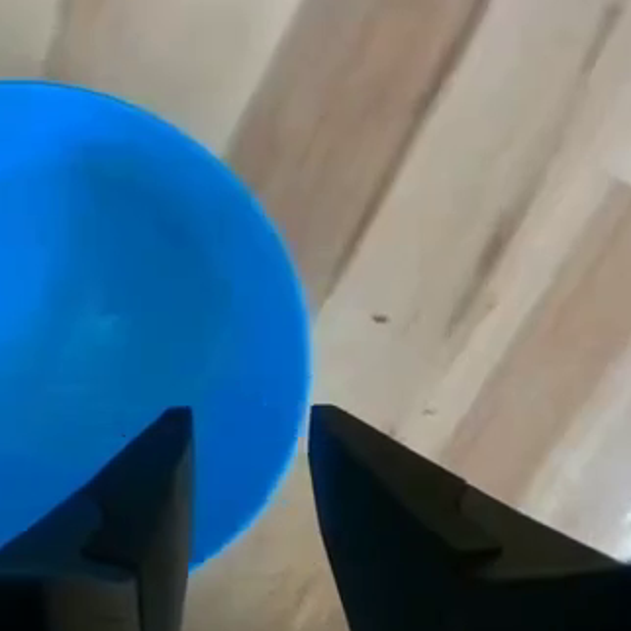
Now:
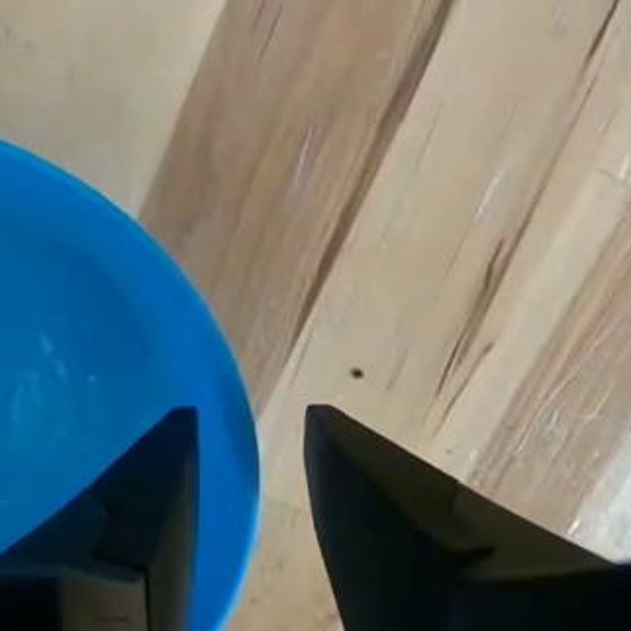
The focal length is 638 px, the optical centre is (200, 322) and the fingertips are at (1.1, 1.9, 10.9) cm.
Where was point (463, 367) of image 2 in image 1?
[469, 320]
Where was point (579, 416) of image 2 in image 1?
[561, 368]
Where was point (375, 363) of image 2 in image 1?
[396, 312]
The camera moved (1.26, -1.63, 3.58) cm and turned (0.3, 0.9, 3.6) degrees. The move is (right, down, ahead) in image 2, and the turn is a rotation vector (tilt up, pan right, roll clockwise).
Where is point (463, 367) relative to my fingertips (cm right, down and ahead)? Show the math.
In image 1: (469, 320)
Lens distortion: small
Without the rotation = (469, 320) rotated by (-0.3, -0.9, -3.6) degrees = (457, 307)
Disparity in y = 307 - 367 = -60 px
Pixels from centre = 307 - 322 = -15 px
Depth = (focal length * move down - pixels from centre * move ahead) / disparity = (638 * (-1.63) - (-15) * 3.58) / (-60) = (-1039.94 - (-53.7)) / (-60) = -986.24 / (-60) = 16.4 cm
Right of the camera = (x - centre x) * depth / focal length = (463 - 200) * 16.4 / 638 = 6.8 cm
Down from the camera = (y - centre y) * depth / focal length = (367 - 322) * 16.4 / 638 = 1.2 cm
From the fingertips = (right, down, depth) - fingertips = (6.8, 1.2, 16.4) - (1.1, 1.9, 10.9) = (5.7, -0.7, 5.5) cm
Between the fingers? no
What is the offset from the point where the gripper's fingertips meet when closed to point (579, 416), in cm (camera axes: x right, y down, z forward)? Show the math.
In image 1: (561, 368)
Lens distortion: small
Without the rotation = (561, 368) rotated by (-0.3, -0.9, -3.6) degrees = (550, 349)
Disparity in y = 349 - 416 = -67 px
Pixels from centre = 349 - 322 = 27 px
Depth = (focal length * move down - pixels from centre * move ahead) / disparity = (638 * (-1.63) - 27 * 3.58) / (-67) = (-1039.94 - 96.66) / (-67) = -1136.6 / (-67) = 17.0 cm
Right of the camera = (x - centre x) * depth / focal length = (579 - 200) * 17.0 / 638 = 10.1 cm
Down from the camera = (y - centre y) * depth / focal length = (416 - 322) * 17.0 / 638 = 2.5 cm
From the fingertips = (right, down, depth) - fingertips = (10.1, 2.5, 17.0) - (1.1, 1.9, 10.9) = (9.0, 0.6, 6.1) cm
Between the fingers? no
